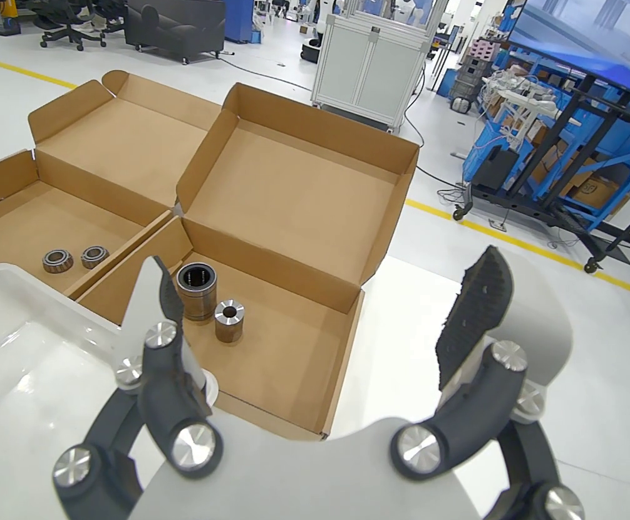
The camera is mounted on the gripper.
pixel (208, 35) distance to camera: 3.2 metres
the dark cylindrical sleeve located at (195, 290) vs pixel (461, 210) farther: pixel (461, 210)
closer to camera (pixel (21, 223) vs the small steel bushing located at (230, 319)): the small steel bushing located at (230, 319)
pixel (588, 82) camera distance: 1.5 metres
